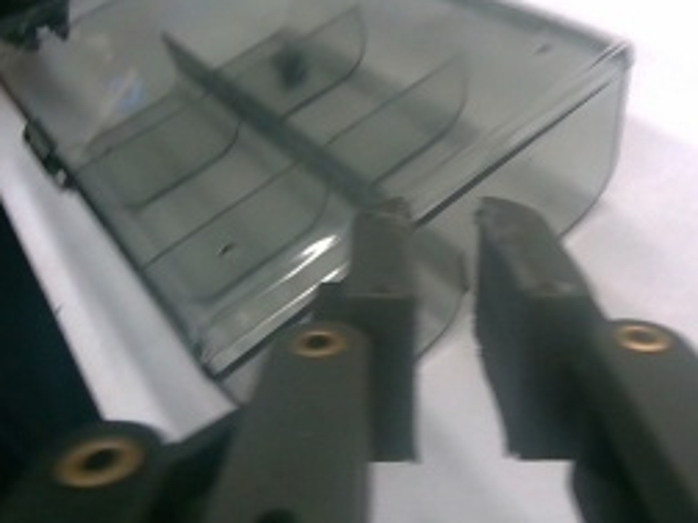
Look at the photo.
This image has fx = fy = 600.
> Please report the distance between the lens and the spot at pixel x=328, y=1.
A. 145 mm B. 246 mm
B
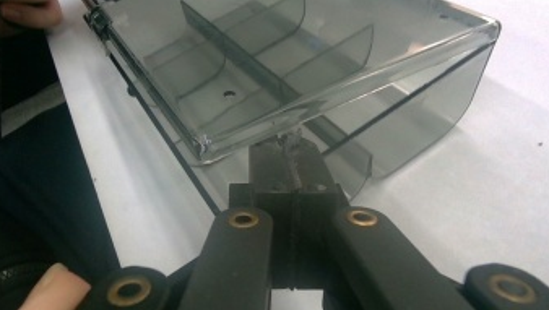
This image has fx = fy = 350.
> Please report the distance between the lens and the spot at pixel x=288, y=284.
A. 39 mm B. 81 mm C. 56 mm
B
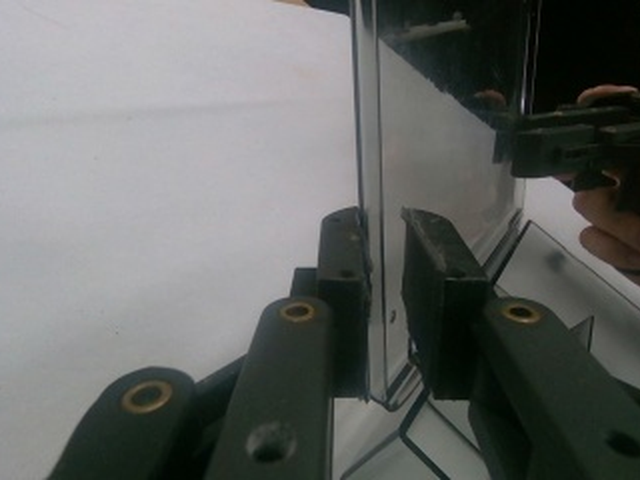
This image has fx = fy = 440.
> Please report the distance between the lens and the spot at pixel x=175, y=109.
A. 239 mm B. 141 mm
A
